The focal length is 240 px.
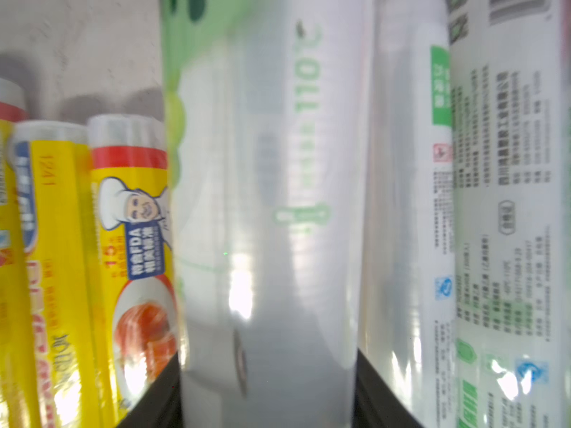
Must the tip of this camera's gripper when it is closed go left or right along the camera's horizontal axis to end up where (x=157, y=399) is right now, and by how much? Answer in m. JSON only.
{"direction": "left", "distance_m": 0.028}

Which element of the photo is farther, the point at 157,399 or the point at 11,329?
the point at 11,329

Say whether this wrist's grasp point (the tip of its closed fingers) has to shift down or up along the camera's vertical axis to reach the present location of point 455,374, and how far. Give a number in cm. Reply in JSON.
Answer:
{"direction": "down", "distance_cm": 2.0}

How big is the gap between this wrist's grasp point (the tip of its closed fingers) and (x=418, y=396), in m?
0.073

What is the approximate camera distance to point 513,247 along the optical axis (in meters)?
0.112

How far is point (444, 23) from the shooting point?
0.367 ft

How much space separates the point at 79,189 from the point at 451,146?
0.187 meters

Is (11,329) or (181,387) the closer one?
(181,387)

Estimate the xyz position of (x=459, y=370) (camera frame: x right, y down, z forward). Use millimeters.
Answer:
(85, 71, 127)

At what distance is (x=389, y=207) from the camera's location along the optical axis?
114mm

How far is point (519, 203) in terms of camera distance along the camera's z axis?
11.0cm

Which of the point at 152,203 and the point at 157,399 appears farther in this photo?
the point at 152,203

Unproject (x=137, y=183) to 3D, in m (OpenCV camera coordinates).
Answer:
(-0.074, -0.014, 0.114)

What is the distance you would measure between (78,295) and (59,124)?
84 millimetres

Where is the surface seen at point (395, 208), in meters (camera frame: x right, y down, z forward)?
(0.049, -0.002, 0.113)

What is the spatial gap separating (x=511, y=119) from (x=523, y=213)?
3.7 cm

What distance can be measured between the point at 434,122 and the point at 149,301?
0.153 meters

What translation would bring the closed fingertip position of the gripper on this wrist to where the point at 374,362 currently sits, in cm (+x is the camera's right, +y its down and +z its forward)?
(4.9, 1.6, 2.2)

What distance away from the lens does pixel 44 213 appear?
0.113 m

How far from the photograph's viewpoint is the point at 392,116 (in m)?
0.112

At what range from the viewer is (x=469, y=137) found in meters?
0.117

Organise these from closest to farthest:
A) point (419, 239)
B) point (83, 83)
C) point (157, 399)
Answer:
point (157, 399), point (419, 239), point (83, 83)

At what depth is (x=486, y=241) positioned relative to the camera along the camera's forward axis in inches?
4.58

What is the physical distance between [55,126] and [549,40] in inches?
9.00

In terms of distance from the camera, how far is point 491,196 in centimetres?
11.4

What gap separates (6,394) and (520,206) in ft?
0.871

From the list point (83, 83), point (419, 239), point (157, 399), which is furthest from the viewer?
point (83, 83)
